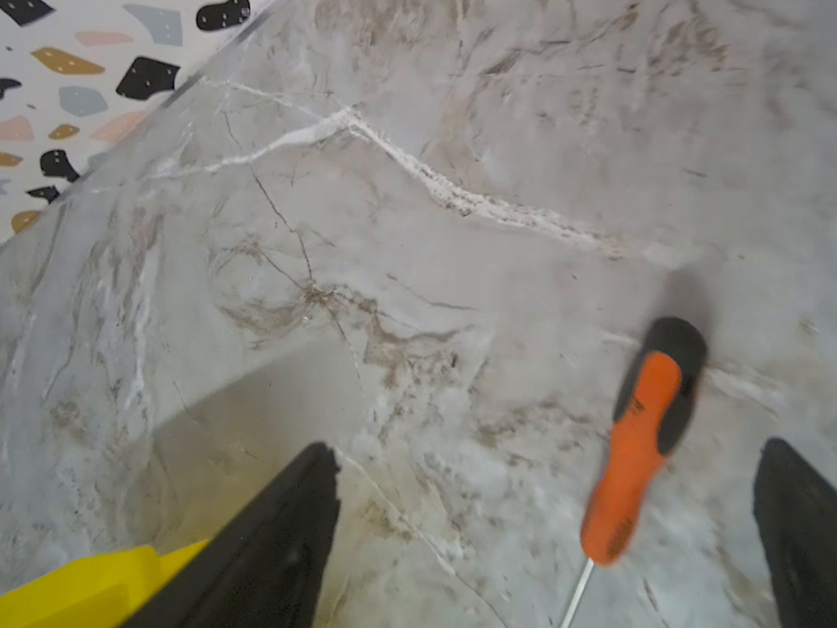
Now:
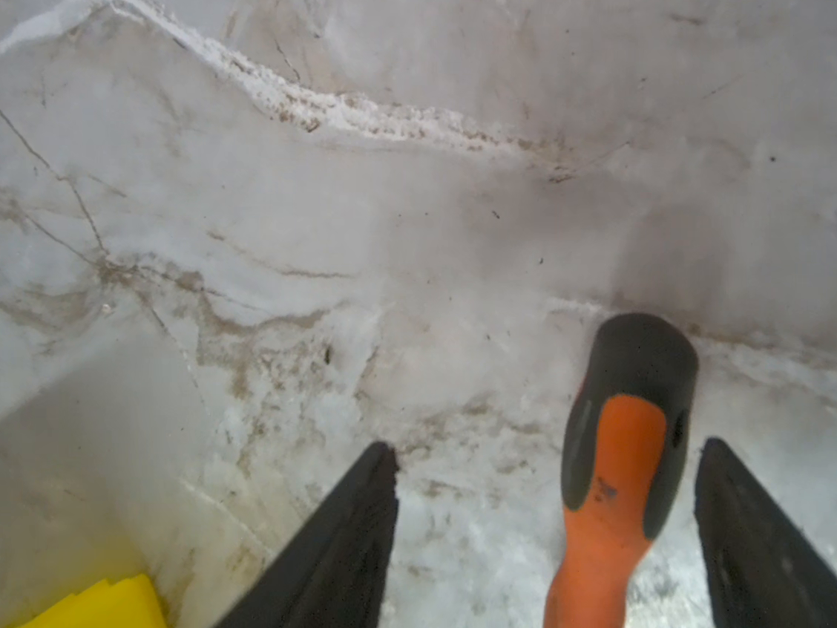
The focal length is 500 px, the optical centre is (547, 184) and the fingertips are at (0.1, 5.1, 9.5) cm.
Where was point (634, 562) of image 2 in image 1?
[650, 469]
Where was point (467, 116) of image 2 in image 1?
[563, 215]
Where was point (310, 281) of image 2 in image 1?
[450, 311]
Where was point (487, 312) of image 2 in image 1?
[562, 339]
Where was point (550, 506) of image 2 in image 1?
[591, 474]
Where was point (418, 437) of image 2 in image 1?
[508, 422]
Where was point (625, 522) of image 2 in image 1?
[647, 431]
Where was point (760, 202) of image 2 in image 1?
[733, 282]
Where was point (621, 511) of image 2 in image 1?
[645, 423]
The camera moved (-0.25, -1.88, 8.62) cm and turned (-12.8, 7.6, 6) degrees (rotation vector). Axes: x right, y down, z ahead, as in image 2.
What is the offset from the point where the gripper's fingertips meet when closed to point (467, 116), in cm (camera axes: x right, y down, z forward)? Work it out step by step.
Same point in image 1: (563, 215)
Lens distortion: small
With the camera's turn undone = (563, 215) rotated by (12.8, -7.6, -6) degrees = (493, 104)
Parallax in x = 493 - 467 = 26 px
Pixels from centre = 493 - 547 = -54 px
Depth = (focal length × move right - pixels from centre × move ahead) / parallax = (500 × (-0.25) - (-54) × 8.62) / 26 = (-125 - (-465.48)) / 26 = 340.48 / 26 = 13.1 cm
Right of the camera = (x - centre x) × depth / focal length = (467 - 547) × 13.1 / 500 = -2.1 cm
Down from the camera = (y - centre y) × depth / focal length = (116 - 184) × 13.1 / 500 = -1.8 cm
Offset = (right, down, depth) - fingertips = (-2.1, -1.8, 13.1) - (0.1, 5.1, 9.5) = (-2.2, -6.9, 3.6) cm
Is that point where the fingertips would close? no
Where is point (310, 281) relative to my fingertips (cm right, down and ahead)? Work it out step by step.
Same point in image 1: (450, 311)
Lens distortion: small
With the camera's turn undone = (450, 311) rotated by (12.8, -7.6, -6) degrees = (392, 212)
Parallax in x = 392 - 310 = 82 px
Pixels from centre = 392 - 547 = -155 px
Depth = (focal length × move right - pixels from centre × move ahead) / parallax = (500 × (-0.25) - (-155) × 8.62) / 82 = (-125 - (-1336.1)) / 82 = 1211.1 / 82 = 14.8 cm
Right of the camera ≈ -7.1 cm
Down from the camera ≈ 2.7 cm
Offset = (right, down, depth) - fingertips = (-7.1, 2.7, 14.8) - (0.1, 5.1, 9.5) = (-7.2, -2.4, 5.3) cm
Is that point where the fingertips would close? no
